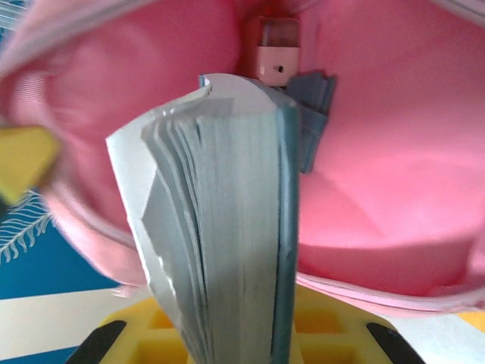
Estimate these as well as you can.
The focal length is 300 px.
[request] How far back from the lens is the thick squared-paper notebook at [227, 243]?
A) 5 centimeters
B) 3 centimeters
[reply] A
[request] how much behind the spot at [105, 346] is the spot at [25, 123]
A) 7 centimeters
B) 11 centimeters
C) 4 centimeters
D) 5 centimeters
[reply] B
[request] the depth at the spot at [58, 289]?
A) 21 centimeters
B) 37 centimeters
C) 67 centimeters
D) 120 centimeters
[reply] C
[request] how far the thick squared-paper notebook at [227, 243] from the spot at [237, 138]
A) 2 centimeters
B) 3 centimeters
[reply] A
